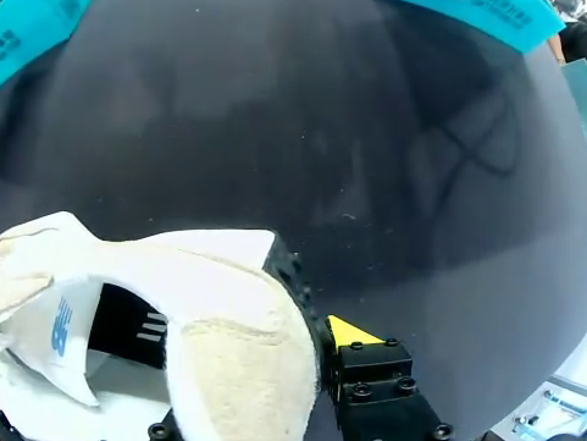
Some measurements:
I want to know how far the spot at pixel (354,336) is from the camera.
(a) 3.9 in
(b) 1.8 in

(a) 3.9 in

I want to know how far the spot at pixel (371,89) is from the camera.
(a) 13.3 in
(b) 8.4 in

(b) 8.4 in

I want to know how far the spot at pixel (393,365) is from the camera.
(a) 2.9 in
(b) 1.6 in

(a) 2.9 in

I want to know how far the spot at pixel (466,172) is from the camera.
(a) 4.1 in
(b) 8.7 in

(b) 8.7 in

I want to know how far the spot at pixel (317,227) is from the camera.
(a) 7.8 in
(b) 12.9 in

(a) 7.8 in

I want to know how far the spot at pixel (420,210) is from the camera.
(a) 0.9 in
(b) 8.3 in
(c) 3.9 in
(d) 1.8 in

(b) 8.3 in

